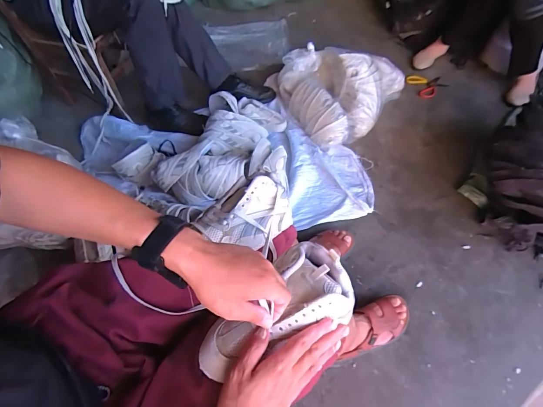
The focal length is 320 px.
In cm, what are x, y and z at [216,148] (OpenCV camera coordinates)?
(-18.0, -17.9, 103.2)

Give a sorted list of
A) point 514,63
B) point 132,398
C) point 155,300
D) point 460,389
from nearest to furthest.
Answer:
point 132,398 → point 155,300 → point 460,389 → point 514,63

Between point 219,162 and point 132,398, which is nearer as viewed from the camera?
point 132,398

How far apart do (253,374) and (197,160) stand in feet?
2.327

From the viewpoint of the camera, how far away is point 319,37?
60.63 inches

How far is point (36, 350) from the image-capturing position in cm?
36.3

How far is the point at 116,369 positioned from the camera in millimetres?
396

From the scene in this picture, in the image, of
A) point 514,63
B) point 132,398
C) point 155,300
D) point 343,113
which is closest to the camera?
point 132,398

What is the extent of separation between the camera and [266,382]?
332 mm

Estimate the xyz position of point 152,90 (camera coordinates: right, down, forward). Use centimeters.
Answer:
(-38.3, -36.5, 102.2)

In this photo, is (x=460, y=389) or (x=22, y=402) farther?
(x=460, y=389)

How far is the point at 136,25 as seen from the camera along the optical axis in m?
0.879

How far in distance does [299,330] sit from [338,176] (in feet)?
2.543

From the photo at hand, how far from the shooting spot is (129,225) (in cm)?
32.4

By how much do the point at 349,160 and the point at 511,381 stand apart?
745 millimetres

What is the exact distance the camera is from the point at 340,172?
3.625 ft

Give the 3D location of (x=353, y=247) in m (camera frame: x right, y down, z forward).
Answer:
(0.248, 0.134, 0.960)

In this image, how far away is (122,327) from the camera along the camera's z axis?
1.356ft

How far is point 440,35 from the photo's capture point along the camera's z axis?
1.344 m

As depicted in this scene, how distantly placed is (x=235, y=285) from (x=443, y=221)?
0.895 metres

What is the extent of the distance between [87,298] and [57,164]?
0.642 feet

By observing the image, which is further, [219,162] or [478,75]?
[478,75]

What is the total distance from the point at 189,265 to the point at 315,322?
0.548ft
